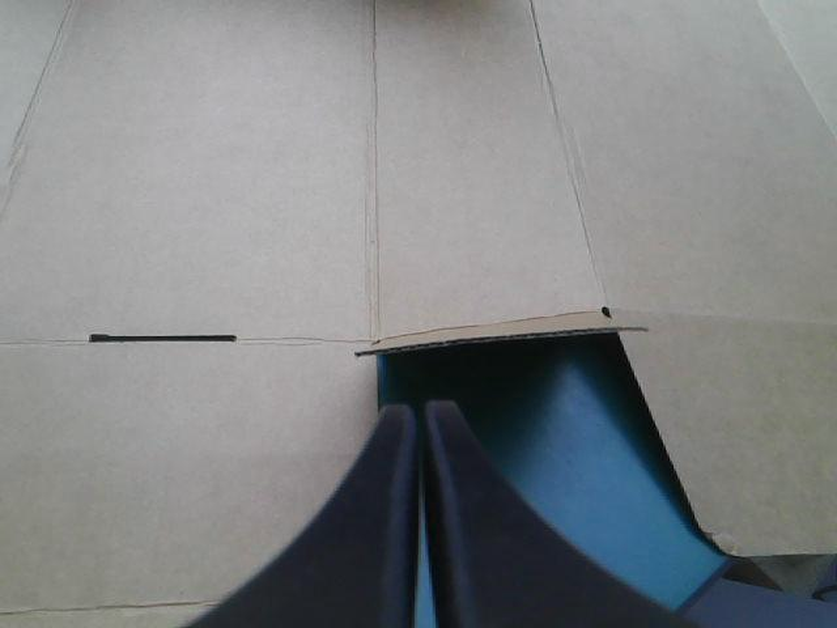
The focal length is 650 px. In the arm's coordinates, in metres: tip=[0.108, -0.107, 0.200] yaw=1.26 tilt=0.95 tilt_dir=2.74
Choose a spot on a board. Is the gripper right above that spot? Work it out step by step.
Board: pixel (209, 196)
Going straight down, the gripper lands at: (377, 577)
Gap right in the picture ~ -0.083 m
Gap up in the picture ~ 0.170 m
Picture right, in the arm's axes = (cos(yaw), sin(yaw)) = (cos(1.26), sin(1.26)) = (0.306, 0.952)
Picture up, in the arm's axes = (-sin(yaw), cos(yaw)) = (-0.952, 0.306)
Move = gap right * picture right + gap up * picture up = -0.083 * (0.306, 0.952) + 0.170 * (-0.952, 0.306) = (-0.187, -0.027) m
New position = tip + move = (0.108, -0.107) + (-0.187, -0.027) = (-0.079, -0.134) m
Distance to move = sqrt((-0.187)**2 + (-0.027)**2) = 0.189 m
Lined up (within 0.02 m)? 0.189 >= 0.02, so no
